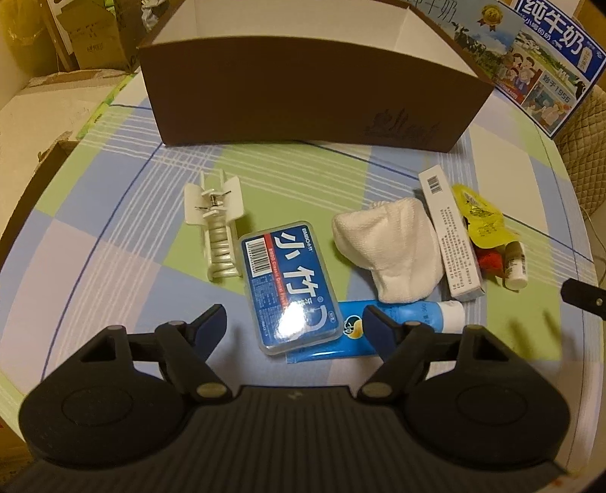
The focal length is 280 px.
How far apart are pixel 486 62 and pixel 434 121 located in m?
0.342

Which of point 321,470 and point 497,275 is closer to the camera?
point 321,470

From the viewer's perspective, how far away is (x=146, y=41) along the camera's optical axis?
0.556ft

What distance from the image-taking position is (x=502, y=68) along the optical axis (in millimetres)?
402

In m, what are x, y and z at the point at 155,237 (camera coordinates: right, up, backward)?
(-0.118, 0.002, -0.218)

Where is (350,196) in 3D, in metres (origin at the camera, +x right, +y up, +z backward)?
(0.053, 0.041, -0.261)

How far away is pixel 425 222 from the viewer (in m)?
0.208

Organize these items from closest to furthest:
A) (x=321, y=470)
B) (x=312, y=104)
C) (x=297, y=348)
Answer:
(x=321, y=470)
(x=297, y=348)
(x=312, y=104)

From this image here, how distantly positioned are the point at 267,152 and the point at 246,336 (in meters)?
0.177

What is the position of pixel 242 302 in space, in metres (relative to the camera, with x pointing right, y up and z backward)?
(-0.038, -0.046, -0.204)

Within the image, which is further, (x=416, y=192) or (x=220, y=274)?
(x=416, y=192)

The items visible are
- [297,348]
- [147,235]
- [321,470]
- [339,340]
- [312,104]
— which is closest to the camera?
[321,470]

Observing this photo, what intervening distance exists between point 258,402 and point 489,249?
0.823 ft

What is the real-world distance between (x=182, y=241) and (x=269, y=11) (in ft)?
1.203

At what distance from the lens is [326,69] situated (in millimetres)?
203

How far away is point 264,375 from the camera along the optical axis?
0.593 ft

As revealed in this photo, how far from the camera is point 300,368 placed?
0.611 feet

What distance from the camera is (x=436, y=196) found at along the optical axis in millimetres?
234

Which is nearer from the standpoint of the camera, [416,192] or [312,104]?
[312,104]

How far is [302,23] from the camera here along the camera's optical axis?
13.68 inches

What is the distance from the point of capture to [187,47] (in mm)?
168

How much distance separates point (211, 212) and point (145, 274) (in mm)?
80

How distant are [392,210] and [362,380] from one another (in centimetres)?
12.5
